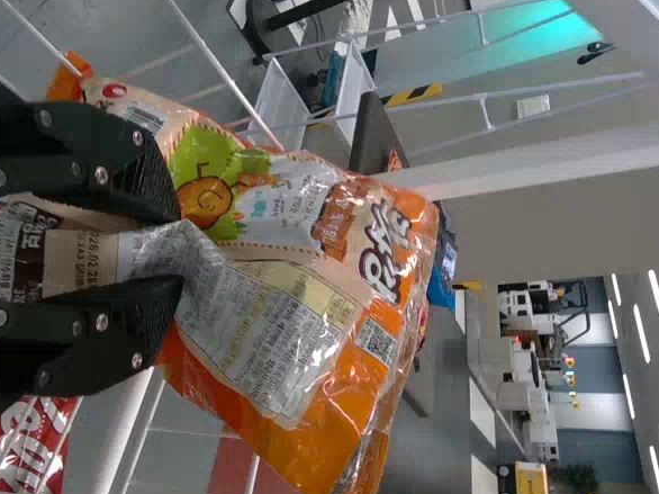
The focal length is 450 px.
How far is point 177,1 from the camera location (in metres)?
1.720

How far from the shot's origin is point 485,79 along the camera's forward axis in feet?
6.400

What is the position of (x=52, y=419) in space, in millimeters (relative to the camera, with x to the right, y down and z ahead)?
(-142, 88, 225)

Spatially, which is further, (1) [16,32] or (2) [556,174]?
(1) [16,32]

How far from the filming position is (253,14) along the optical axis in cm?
215.0

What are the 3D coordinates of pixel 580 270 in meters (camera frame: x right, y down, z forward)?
(1.108, 0.105, 1.941)

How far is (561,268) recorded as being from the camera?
1967mm

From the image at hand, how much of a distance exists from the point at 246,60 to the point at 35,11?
0.991 meters

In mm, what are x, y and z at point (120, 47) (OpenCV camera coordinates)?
(-700, -670, 1474)

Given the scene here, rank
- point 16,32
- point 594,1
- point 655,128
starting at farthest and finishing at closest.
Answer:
point 16,32 > point 655,128 > point 594,1

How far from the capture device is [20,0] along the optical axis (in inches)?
47.37

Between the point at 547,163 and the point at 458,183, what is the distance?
4.2cm

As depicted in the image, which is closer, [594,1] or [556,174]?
[594,1]

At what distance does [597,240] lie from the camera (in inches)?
69.85

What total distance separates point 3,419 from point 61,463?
3.8 cm

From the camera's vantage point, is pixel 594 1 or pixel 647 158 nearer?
pixel 594 1

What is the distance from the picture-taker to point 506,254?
1.979 metres

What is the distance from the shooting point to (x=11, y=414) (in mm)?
212

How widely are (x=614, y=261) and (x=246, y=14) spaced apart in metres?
2.013

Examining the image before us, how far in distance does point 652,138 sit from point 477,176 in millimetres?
74

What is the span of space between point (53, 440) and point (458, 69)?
87.00 inches

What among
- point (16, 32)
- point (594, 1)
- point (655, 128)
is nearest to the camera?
point (594, 1)

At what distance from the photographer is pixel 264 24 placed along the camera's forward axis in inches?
88.03
